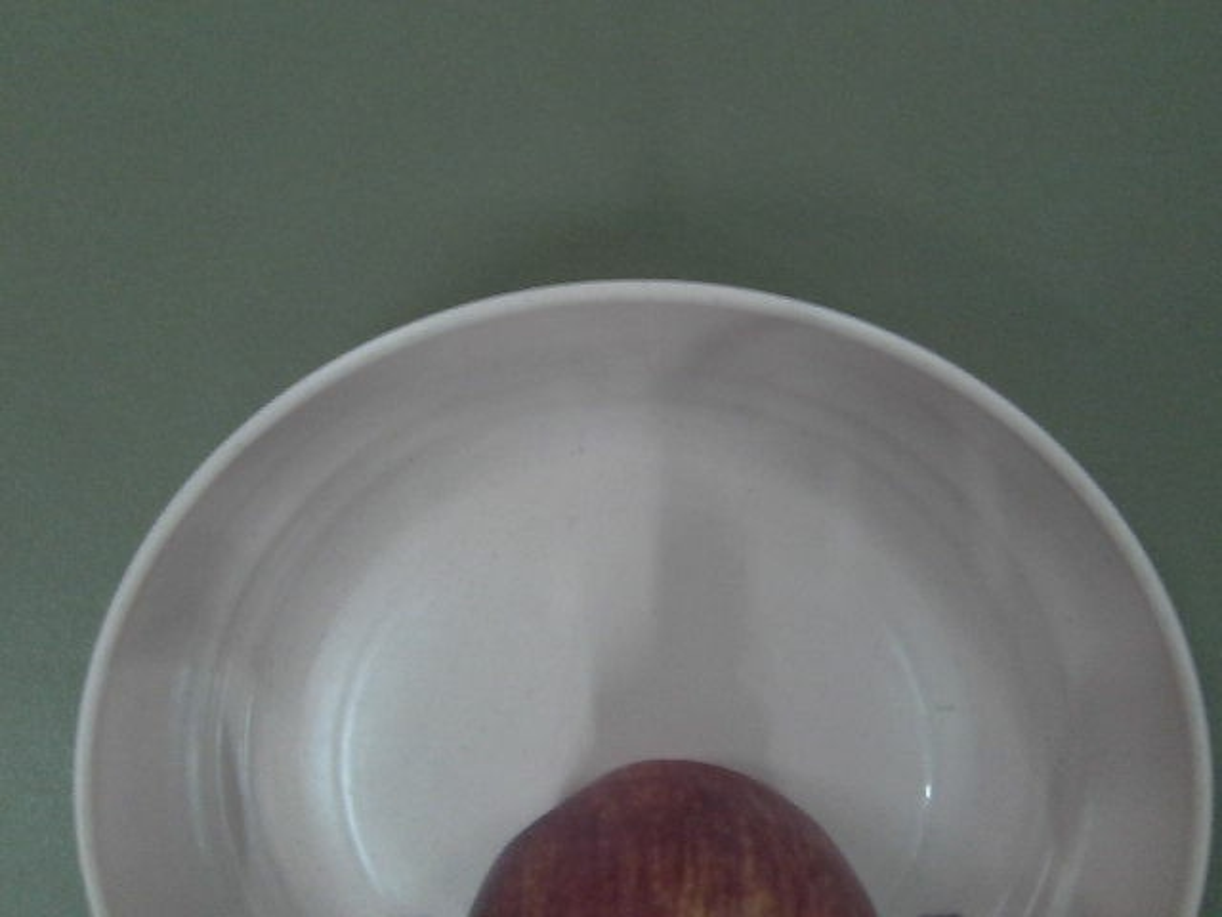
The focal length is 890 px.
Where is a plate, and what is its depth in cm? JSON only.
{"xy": [632, 553], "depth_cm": 16.6}
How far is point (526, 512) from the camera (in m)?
0.166
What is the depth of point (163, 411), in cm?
17.3
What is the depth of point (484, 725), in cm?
17.3
